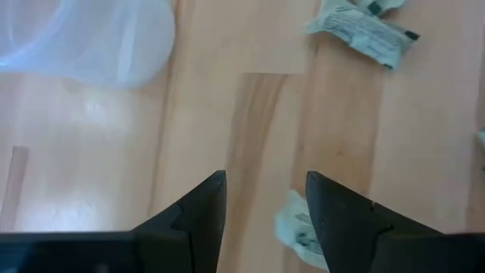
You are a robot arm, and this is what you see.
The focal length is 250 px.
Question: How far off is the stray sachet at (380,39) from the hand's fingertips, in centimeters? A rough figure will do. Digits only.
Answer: 10

